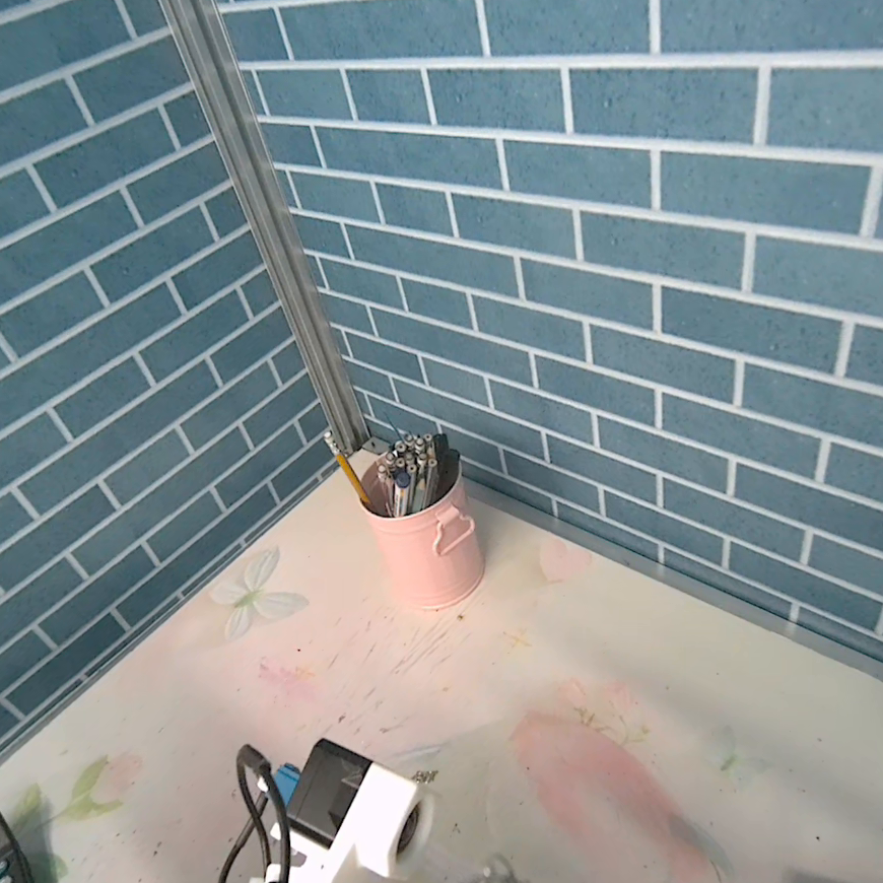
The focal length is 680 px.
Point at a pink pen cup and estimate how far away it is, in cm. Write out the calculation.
Pixel: (426, 544)
Edges: (384, 562), (475, 529)
Size in the image = sqrt((475 - 384)^2 + (562 - 529)^2) = 97 px
Real size ≈ 8.6 cm
Depth = focal length * real size / size in the image = 680 * 8.6 / 97 = 60.3 cm
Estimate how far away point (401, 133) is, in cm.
54.4
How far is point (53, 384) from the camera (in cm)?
61.7
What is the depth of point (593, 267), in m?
0.499
